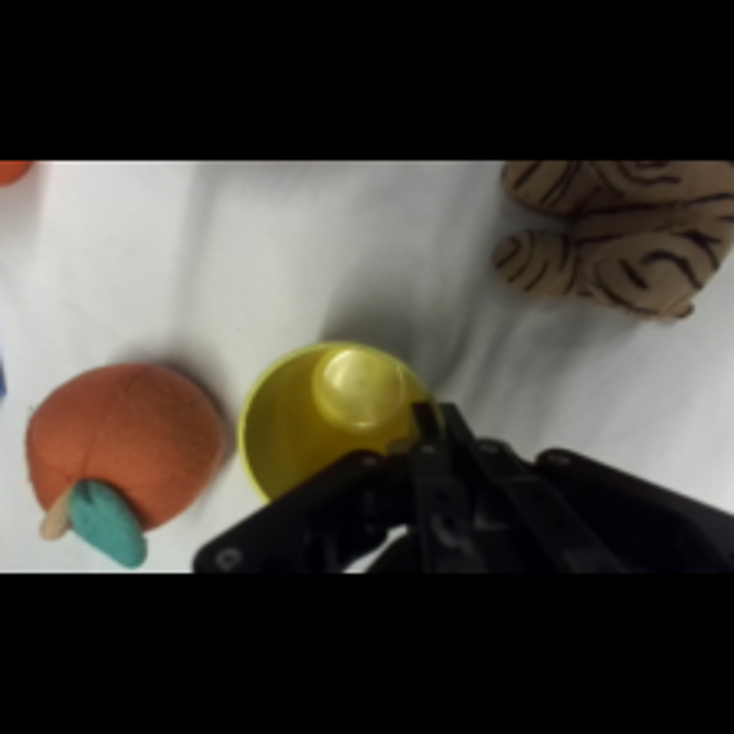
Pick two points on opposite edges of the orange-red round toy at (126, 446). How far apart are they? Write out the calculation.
Physical span ~ 6.4 cm
Edge pixels: (126, 365), (126, 496)
Apparent span = 496 - 365 = 131 px
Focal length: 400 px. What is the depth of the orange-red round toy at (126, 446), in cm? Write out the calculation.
Depth = focal length * physical span / apparent span = 400 * 6.4 / 131 = 19.5 cm
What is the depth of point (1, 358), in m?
0.249
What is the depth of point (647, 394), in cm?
22.3
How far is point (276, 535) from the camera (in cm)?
8.6
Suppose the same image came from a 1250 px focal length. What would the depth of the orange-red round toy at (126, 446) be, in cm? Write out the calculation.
Depth = focal length * physical span / apparent span = 1250 * 6.4 / 131 = 61.1 cm
